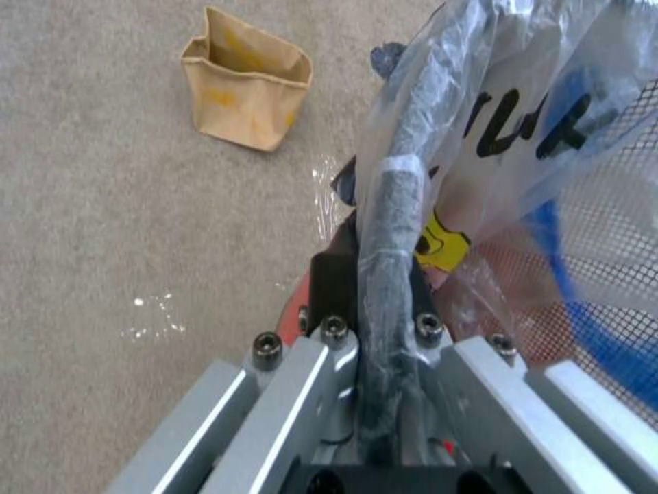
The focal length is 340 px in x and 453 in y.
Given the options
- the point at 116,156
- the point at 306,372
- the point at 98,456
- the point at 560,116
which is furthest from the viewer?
the point at 116,156

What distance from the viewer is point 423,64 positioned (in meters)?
0.109

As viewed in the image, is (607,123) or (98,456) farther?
(98,456)

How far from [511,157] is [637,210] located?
7.7 centimetres

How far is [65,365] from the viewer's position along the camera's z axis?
0.350 m

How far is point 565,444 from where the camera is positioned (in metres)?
0.062

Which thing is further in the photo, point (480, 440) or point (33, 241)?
point (33, 241)

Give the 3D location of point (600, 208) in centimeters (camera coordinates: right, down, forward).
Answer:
(14.8, -1.5, 18.1)

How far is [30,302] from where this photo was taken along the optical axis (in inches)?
14.13

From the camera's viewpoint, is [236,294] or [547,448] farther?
[236,294]

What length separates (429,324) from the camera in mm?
99

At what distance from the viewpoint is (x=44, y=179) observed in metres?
0.401

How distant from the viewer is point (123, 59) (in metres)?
0.480

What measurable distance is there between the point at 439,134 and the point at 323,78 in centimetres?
49.9

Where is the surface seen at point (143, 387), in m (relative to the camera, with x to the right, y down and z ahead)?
(-0.201, 0.116, 0.362)

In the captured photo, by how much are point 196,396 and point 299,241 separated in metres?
0.387

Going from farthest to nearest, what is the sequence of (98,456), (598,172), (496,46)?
(98,456) > (598,172) > (496,46)

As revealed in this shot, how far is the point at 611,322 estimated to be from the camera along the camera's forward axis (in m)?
0.198

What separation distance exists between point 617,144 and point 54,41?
2.055ft

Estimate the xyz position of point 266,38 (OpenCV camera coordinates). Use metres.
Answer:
(-0.086, -0.217, 0.468)

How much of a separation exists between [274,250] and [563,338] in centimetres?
32.5

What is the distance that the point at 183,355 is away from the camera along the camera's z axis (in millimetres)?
381

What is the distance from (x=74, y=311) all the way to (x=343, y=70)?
473 mm
